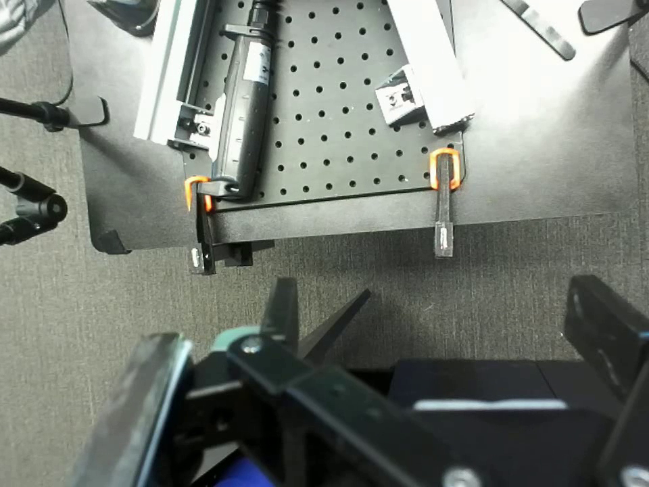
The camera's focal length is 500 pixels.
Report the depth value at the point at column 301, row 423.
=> 9.3 centimeters
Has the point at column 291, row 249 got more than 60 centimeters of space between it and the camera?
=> yep
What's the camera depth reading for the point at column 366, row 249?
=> 129.6 centimeters
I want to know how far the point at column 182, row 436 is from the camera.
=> 9.1 centimeters
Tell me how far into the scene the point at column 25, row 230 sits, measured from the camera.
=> 53.2 centimeters
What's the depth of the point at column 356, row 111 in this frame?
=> 50.2 centimeters
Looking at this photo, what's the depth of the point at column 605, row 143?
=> 45.0 centimeters
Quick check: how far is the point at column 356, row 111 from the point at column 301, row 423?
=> 44.4 centimeters
